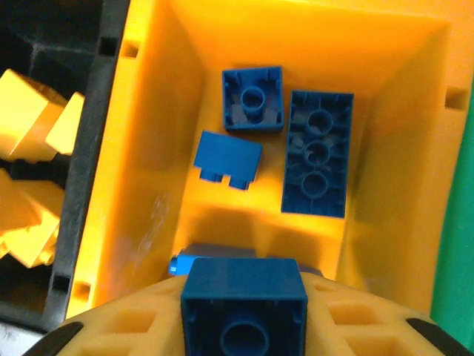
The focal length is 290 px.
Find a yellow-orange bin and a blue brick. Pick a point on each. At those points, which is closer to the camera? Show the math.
Yellow-orange bin: pixel (378, 148), depth ~ 13.7 cm
Blue brick: pixel (244, 300), depth ~ 7.2 cm
Comparison: 7.2 < 13.7
Answer: blue brick
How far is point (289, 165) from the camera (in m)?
0.150
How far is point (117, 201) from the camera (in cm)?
10.4
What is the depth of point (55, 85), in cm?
19.1
